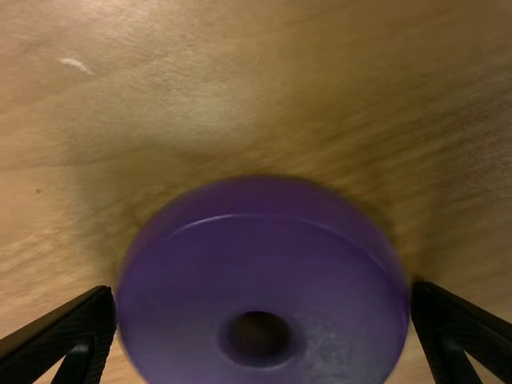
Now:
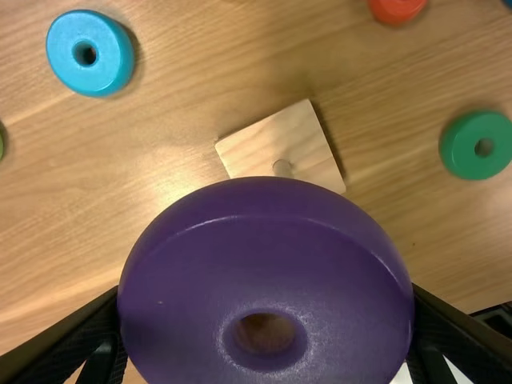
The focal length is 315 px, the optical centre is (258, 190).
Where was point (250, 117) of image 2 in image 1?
out of view
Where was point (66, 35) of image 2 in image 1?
out of view
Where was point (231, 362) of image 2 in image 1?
moved
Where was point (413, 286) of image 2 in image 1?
on the gripper
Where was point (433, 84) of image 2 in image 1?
out of view
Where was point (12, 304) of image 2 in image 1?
out of view
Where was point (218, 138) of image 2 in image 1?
out of view
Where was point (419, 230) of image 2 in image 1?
out of view
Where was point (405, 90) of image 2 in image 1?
out of view
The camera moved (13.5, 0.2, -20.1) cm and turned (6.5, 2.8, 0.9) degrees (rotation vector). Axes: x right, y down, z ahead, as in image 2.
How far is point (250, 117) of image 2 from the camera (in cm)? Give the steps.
Match in image 1: out of view, so can't triangulate
Estimated depth ~ 26.4 cm
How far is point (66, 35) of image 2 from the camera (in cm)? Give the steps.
Match in image 1: out of view, so can't triangulate
Estimated depth ~ 22.8 cm
